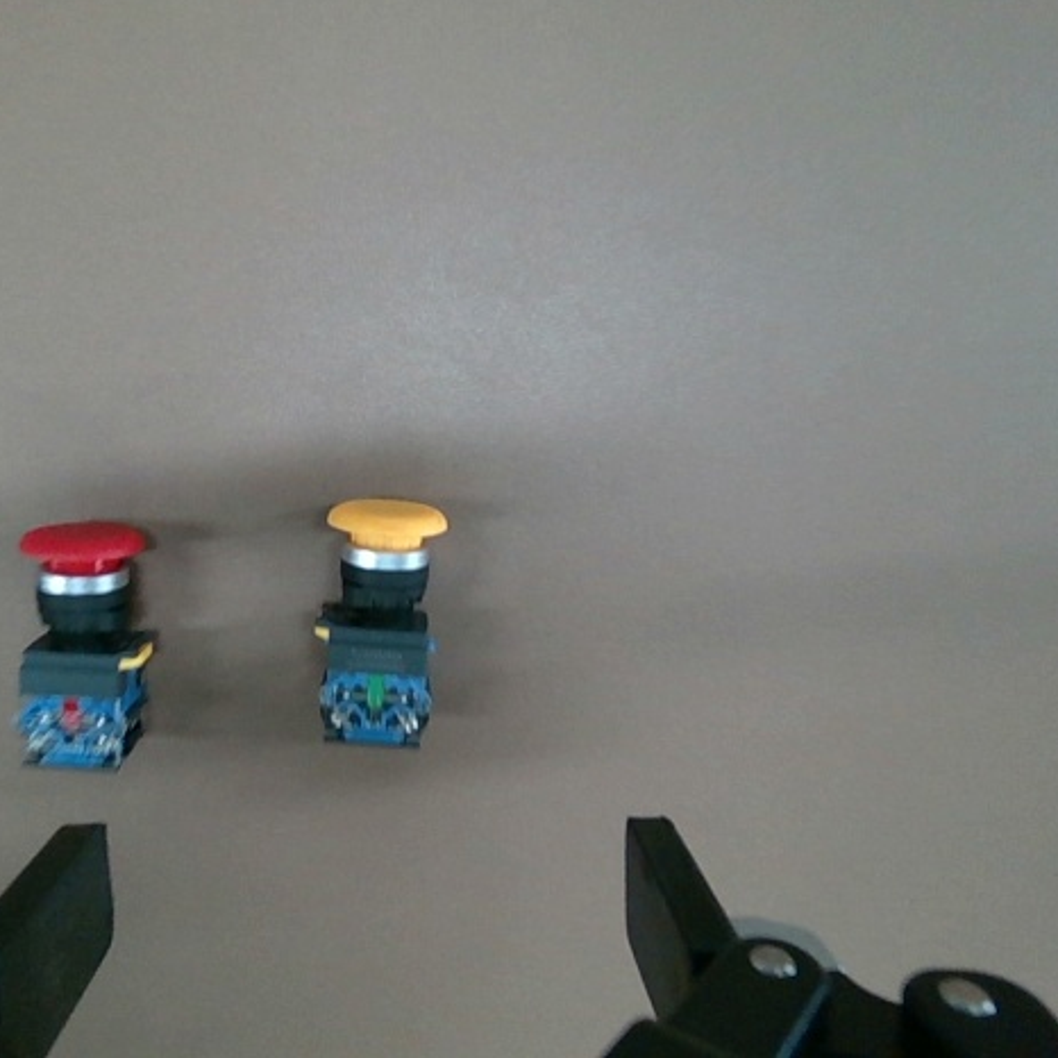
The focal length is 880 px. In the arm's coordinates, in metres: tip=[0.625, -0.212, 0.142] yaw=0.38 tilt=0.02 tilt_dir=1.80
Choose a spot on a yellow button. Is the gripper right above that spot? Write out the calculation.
Yellow button: pixel (384, 616)
Where the gripper would land: (388, 659)
Gap right in the picture ≈ -0.001 m
Gap up in the picture ≈ 0.013 m
Picture right, in the arm's axes = (cos(yaw), sin(yaw)) = (cos(0.38), sin(0.38)) = (0.929, 0.371)
Picture up, in the arm's axes = (-sin(yaw), cos(yaw)) = (-0.371, 0.929)
Move = gap right × picture right + gap up × picture up = -0.001 × (0.929, 0.371) + 0.013 × (-0.371, 0.929) = (-0.006, 0.012) m
Goal = tip + move = (0.625, -0.212) + (-0.006, 0.012) = (0.619, -0.200) m
Length of the move = √((-0.006)² + 0.012²) = 0.013 m
Lined up (within 0.02 m)? 0.013 < 0.02, so yes
